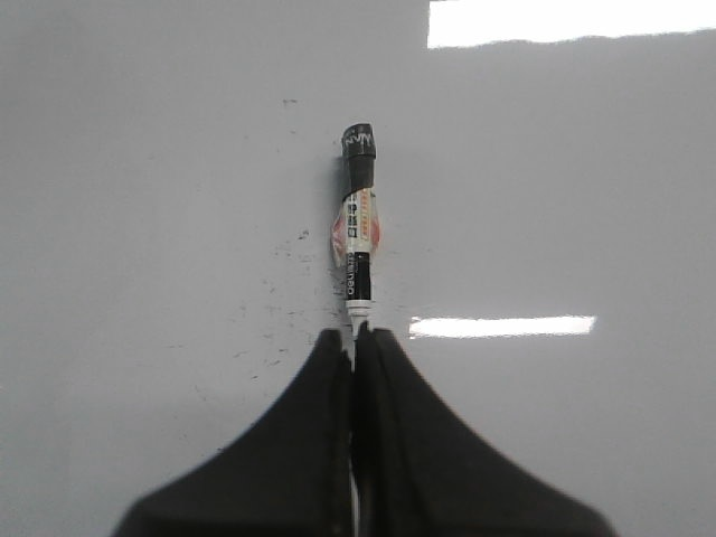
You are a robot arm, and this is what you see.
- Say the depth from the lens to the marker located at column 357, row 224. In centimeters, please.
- It's 30.9 cm away.
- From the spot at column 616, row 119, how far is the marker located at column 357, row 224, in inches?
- 7.5 in or so.
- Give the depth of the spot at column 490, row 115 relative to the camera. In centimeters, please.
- Its depth is about 36.4 cm.
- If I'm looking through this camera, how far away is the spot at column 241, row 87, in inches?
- 14.6 in or so.
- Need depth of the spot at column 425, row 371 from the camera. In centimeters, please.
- Approximately 32.9 cm.
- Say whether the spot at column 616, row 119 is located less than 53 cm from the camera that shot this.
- Yes.
